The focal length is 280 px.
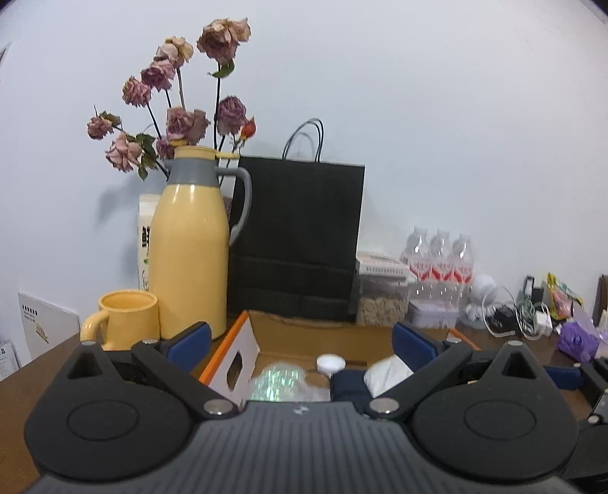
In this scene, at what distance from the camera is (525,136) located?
0.595 meters

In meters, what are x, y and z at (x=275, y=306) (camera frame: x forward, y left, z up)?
(0.557, 0.053, -0.104)

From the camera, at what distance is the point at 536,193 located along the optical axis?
0.618 metres

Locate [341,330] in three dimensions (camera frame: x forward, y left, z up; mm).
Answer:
(406, -58, -113)

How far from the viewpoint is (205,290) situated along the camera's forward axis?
16.72 inches

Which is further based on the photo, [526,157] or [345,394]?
[526,157]

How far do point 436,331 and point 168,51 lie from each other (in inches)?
26.83

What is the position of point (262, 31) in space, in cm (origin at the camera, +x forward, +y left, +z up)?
(58.1, 10.7, 59.4)

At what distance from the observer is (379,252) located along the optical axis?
659mm

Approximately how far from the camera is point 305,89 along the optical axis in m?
0.607

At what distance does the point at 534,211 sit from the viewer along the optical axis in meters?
0.627

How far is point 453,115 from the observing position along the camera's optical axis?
60.2cm

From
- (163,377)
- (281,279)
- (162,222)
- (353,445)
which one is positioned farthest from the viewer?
(281,279)

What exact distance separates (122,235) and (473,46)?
1160 mm

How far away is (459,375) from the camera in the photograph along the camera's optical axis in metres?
0.078

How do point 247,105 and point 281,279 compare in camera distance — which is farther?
point 247,105

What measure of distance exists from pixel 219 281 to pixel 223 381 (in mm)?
215

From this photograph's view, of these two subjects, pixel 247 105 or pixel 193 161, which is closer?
pixel 193 161

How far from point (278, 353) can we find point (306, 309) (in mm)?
152

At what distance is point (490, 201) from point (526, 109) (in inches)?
14.07

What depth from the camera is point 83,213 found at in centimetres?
65.8

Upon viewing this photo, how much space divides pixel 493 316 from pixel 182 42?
3.158 ft

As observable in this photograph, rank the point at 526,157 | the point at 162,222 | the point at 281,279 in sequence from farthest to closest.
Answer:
the point at 526,157
the point at 281,279
the point at 162,222
